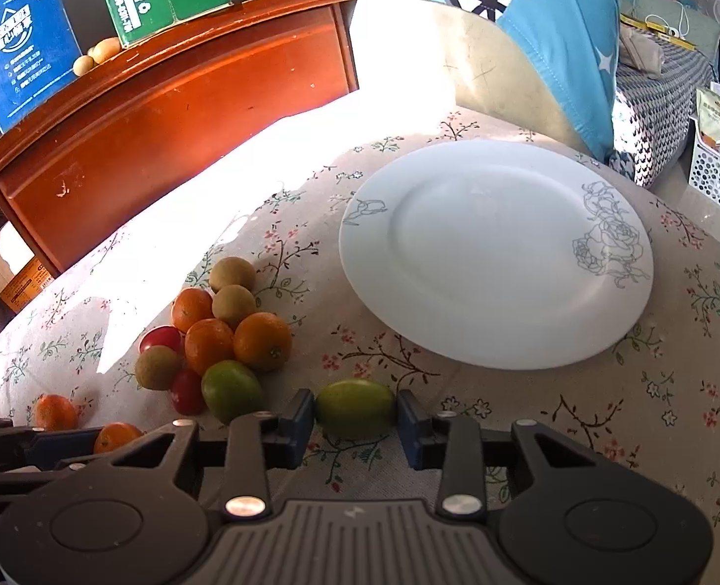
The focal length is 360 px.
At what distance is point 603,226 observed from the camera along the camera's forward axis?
20.1cm

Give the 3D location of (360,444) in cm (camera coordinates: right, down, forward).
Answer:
(0.0, 6.9, 15.7)

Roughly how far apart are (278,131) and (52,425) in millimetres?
366

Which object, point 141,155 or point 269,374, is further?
point 141,155

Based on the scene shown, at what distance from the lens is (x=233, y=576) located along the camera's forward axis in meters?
0.04

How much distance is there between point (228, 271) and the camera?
0.22 m

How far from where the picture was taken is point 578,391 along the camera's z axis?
0.15 metres

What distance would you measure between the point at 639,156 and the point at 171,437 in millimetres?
618

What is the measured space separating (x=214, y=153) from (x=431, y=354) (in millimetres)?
340

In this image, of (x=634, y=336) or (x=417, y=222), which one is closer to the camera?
(x=634, y=336)

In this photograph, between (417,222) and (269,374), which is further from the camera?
(417,222)

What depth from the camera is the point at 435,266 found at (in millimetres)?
212

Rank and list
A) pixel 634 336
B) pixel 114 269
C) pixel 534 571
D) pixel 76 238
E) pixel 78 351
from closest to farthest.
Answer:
pixel 534 571 → pixel 634 336 → pixel 78 351 → pixel 114 269 → pixel 76 238

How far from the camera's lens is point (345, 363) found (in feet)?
0.61

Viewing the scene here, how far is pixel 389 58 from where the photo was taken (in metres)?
0.38

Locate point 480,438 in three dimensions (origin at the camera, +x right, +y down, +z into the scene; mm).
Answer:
(29, 35, 81)

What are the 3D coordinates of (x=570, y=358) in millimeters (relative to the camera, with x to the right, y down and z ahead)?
(98, 29, 149)

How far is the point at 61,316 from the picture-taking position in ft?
0.85

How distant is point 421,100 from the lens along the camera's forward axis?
37.0cm

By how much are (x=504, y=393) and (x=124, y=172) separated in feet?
1.30

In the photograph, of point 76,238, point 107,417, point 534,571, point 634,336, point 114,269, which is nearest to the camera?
point 534,571

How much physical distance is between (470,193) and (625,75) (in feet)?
1.28

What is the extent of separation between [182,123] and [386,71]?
0.25 meters
